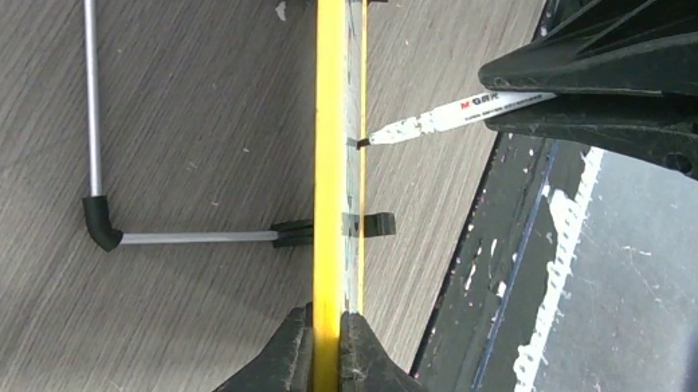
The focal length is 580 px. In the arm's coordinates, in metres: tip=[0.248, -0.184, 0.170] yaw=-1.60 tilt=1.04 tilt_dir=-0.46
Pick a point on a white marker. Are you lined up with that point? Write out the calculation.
White marker: pixel (485, 105)
Going straight down, the gripper lands at: (136, 296)
Offset right in the image ≈ 0.099 m
Offset up in the image ≈ 0.079 m
Image right, in the arm's axes = (cos(yaw), sin(yaw)) = (cos(-1.60), sin(-1.60)) = (-0.029, -1.000)
Image up, in the arm's axes = (-sin(yaw), cos(yaw)) = (1.000, -0.029)
Move = offset right · image right + offset up · image up = 0.099 · (-0.029, -1.000) + 0.079 · (1.000, -0.029) = (0.076, -0.101) m
Target = tip + move = (0.248, -0.184) + (0.076, -0.101) = (0.324, -0.285) m
Distance to move = √(0.076² + (-0.101)²) = 0.126 m
Lined up (within 0.02 m)? 0.126 ≥ 0.02, so no
